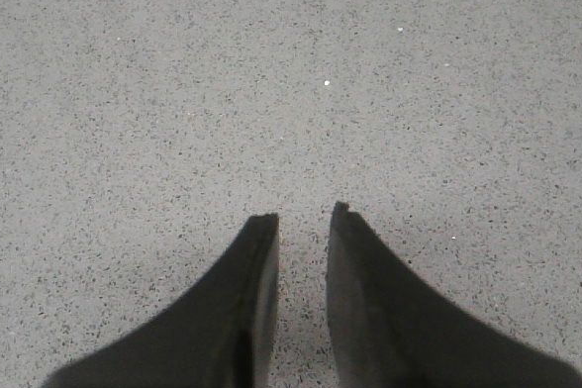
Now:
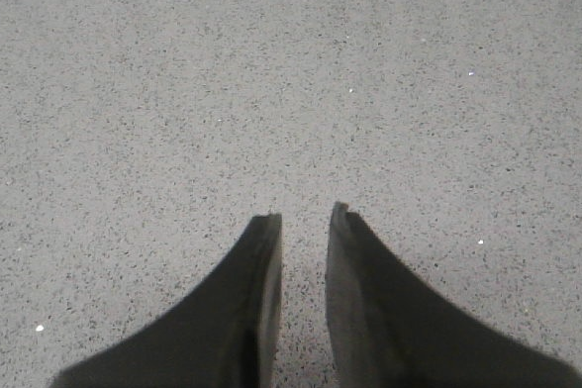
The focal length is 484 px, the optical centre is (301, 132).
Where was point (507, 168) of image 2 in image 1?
[480, 163]
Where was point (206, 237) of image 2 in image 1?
[180, 237]
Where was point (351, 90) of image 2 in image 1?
[327, 82]
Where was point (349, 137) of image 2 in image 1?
[325, 131]
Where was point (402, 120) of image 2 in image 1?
[378, 113]
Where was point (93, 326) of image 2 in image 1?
[66, 330]
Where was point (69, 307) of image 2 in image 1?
[41, 312]
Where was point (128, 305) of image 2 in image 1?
[101, 308]
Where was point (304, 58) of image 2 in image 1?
[278, 49]
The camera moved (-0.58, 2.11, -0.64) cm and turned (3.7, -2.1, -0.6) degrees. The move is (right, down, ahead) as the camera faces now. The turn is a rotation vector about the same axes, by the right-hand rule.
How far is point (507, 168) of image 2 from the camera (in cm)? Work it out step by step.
Match in image 1: (480, 163)
Lens distortion: small
With the camera's turn undone = (480, 163) rotated by (-3.7, 2.1, 0.6) degrees = (501, 197)
Shift in y = 197 - 168 = 29 px
Pixels from centre = 197 - 132 = 65 px
Depth = (focal length × move down - pixels from centre × move ahead) / shift = (484 × 2.11 - 65 × (-0.64)) / 29 = (1021.24 - (-41.6)) / 29 = 1062.84 / 29 = 36.6 cm
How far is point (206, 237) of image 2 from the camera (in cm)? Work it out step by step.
Match in image 1: (180, 237)
Lens distortion: small
With the camera's turn undone = (180, 237) rotated by (-3.7, 2.1, 0.6) degrees = (196, 268)
Shift in y = 268 - 237 = 31 px
Pixels from centre = 268 - 132 = 136 px
Depth = (focal length × move down - pixels from centre × move ahead) / shift = (484 × 2.11 - 136 × (-0.64)) / 31 = (1021.24 - (-87.04)) / 31 = 1108.28 / 31 = 35.8 cm
